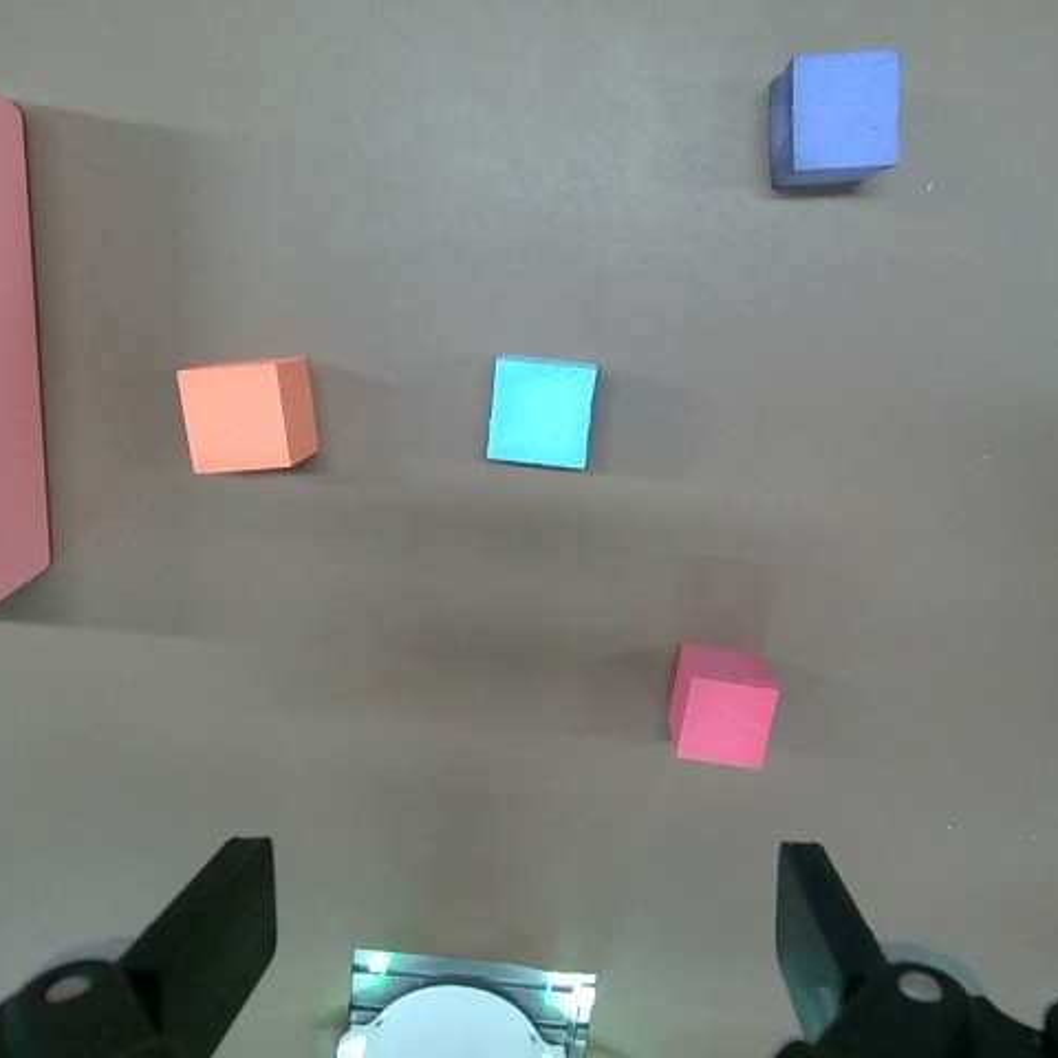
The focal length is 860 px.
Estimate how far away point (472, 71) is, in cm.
51.4
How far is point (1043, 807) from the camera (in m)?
0.649
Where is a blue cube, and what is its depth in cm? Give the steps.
Pixel: (834, 104)
Edges: (772, 117), (898, 117)
Size in pixels = 898 - 772 = 126 px
Real size ≈ 7.0 cm
Distance from the camera = focal length · real size / size in pixels = 860 · 7.0 / 126 = 47.8 cm
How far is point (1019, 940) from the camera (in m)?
0.683
